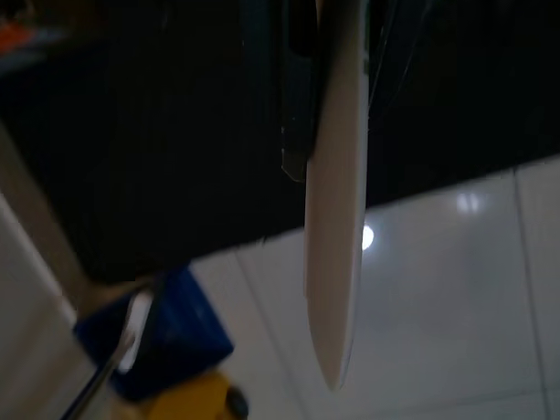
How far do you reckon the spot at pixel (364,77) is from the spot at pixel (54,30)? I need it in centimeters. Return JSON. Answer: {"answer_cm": 58.4}
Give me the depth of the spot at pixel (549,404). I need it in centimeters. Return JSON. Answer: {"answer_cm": 83.6}
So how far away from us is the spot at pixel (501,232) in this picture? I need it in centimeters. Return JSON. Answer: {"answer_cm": 66.8}
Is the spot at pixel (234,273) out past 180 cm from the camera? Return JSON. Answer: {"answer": false}
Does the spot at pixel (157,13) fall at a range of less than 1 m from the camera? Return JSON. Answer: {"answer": true}
